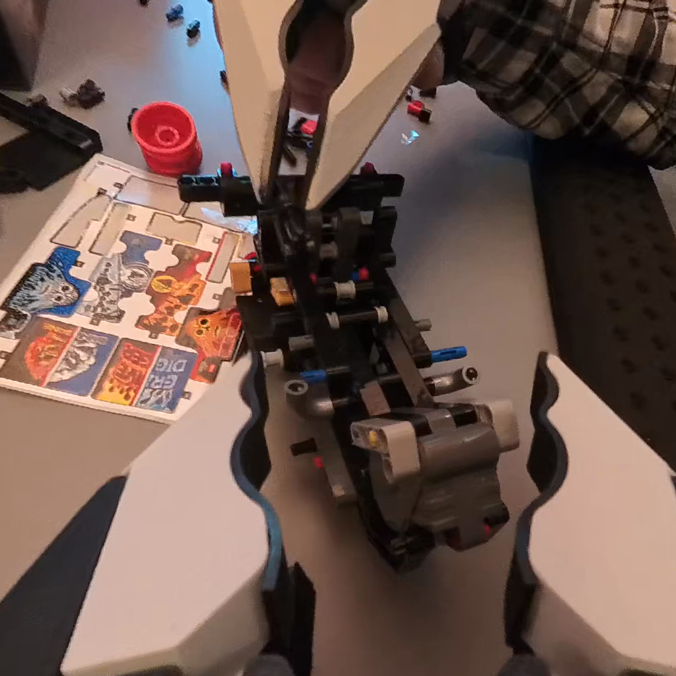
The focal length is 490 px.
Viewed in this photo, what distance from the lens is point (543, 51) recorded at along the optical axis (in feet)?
0.96

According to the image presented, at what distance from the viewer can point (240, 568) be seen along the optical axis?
0.07 meters

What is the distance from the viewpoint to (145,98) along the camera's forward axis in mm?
338

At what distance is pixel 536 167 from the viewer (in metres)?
0.36

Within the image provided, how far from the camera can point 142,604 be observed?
6.6 centimetres

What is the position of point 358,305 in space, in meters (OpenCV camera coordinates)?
(0.010, -0.011, 0.197)

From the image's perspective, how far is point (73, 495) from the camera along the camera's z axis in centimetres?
18.2

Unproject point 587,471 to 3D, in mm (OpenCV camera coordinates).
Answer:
(46, 24, 81)

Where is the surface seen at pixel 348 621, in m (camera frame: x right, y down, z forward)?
(0.004, 0.103, 0.164)

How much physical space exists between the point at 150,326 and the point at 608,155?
0.34m

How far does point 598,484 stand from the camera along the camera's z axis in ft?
0.26

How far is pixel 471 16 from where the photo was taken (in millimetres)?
268

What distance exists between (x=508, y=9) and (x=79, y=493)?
0.30m

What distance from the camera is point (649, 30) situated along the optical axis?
30.0 centimetres

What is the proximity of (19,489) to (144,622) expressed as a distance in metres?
0.15
